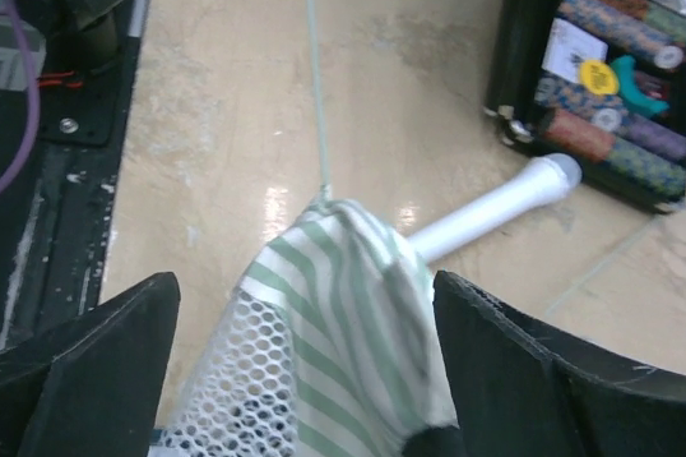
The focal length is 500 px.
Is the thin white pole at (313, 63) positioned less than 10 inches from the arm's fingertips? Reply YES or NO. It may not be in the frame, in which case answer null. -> NO
